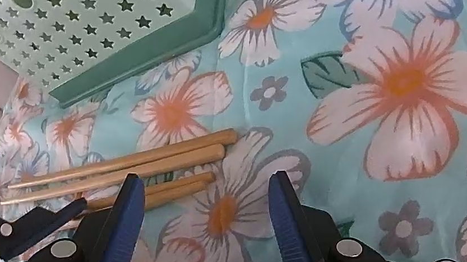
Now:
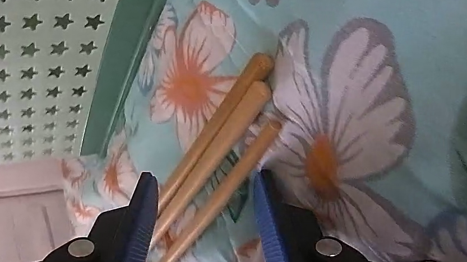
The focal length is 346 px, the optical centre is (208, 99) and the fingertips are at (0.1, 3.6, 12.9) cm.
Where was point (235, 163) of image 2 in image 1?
[167, 181]
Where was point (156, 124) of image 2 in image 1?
[131, 119]
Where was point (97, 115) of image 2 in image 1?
[86, 77]
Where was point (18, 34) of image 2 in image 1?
out of view
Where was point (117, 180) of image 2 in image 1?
[69, 133]
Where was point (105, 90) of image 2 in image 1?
[107, 67]
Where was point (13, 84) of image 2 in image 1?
[55, 13]
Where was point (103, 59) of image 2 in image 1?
[126, 48]
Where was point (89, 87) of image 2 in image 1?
[100, 56]
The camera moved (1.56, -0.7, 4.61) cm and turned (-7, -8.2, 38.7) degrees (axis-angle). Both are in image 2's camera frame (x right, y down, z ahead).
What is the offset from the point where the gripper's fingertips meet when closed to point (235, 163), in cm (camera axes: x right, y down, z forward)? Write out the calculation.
In image 1: (167, 181)
Lens distortion: small
With the camera's turn undone = (167, 181) rotated by (7, 8.2, -38.7) degrees = (259, 132)
Parallax in y = 132 − 163 = -31 px
Pixels from centre = 132 − 99 = 33 px
Depth = (focal length × move down − pixels from centre × move ahead) ÷ parallax = (346 × (-0.7) − 33 × 4.61) ÷ (-31) = (-242.2 − 152.13) ÷ (-31) = -394.33 ÷ (-31) = 12.7 cm
Right of the camera = (x − centre x) × depth ÷ focal length = (235 − 208) × 12.7 ÷ 346 = 1.0 cm
Down from the camera = (y − centre y) × depth ÷ focal length = (163 − 99) × 12.7 ÷ 346 = 2.3 cm
Offset = (right, down, depth) − fingertips = (1.0, 2.3, 12.7) − (0.1, 3.6, 12.9) = (0.9, -1.3, -0.2) cm
Between the fingers? maybe
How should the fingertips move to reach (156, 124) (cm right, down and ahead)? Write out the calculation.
In image 1: (131, 119)
Lens distortion: small
With the camera's turn undone = (131, 119) rotated by (7, 8.2, -38.7) degrees = (193, 107)
Parallax in x = 193 − 156 = 37 px
Pixels from centre = 193 − 208 = -15 px
Depth = (focal length × move right − pixels from centre × move ahead) ÷ parallax = (346 × 1.56 − (-15) × 4.61) ÷ 37 = (539.76 − (-69.15)) ÷ 37 = 608.91 ÷ 37 = 16.5 cm
Right of the camera = (x − centre x) × depth ÷ focal length = (156 − 208) × 16.5 ÷ 346 = -2.5 cm
Down from the camera = (y − centre y) × depth ÷ focal length = (124 − 99) × 16.5 ÷ 346 = 1.2 cm
Offset = (right, down, depth) − fingertips = (-2.5, 1.2, 16.5) − (0.1, 3.6, 12.9) = (-2.6, -2.4, 3.6) cm
Between the fingers? no
